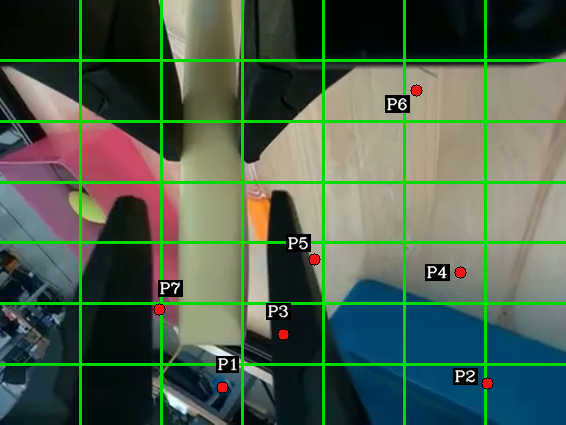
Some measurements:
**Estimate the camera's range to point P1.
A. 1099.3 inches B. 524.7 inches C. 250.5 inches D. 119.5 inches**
D

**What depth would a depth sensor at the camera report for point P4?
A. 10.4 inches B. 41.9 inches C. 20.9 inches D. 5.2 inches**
A

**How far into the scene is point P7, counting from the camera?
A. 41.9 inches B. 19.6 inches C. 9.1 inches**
B

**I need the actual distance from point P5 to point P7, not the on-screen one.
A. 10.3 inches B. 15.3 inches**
A

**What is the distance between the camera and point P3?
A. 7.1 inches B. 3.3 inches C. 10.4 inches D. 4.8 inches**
B

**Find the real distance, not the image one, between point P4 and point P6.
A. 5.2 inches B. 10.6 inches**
A

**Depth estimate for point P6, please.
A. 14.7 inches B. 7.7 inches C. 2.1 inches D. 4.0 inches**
B

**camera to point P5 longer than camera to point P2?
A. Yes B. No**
A

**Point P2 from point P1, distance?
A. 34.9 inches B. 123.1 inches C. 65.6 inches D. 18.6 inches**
B

